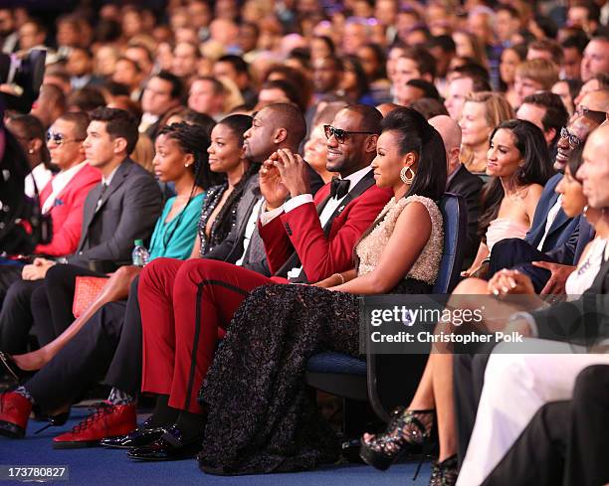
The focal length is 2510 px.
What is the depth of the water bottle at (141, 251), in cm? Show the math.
Edges: (142, 240), (137, 266)
Real size ≈ 14.1 cm
Size in pixels = sqrt((142 - 137)^2 + (266 - 240)^2) = 26 px
Depth = focal length * real size / size in pixels = 2510 * 14.1 / 26 = 1361.2 cm
